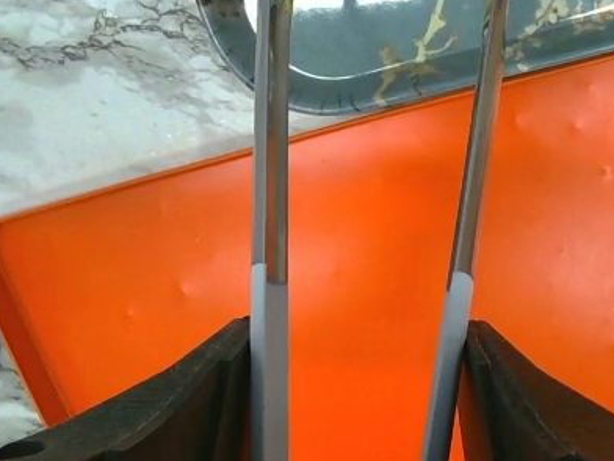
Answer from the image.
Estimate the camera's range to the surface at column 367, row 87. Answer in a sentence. The surface at column 367, row 87 is at a depth of 229 mm.
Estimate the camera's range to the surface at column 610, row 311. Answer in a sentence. The surface at column 610, row 311 is at a depth of 244 mm.
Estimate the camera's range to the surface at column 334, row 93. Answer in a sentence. The surface at column 334, row 93 is at a depth of 232 mm.
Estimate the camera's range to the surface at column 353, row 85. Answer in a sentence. The surface at column 353, row 85 is at a depth of 232 mm.
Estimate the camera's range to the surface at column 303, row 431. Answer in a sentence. The surface at column 303, row 431 is at a depth of 289 mm.
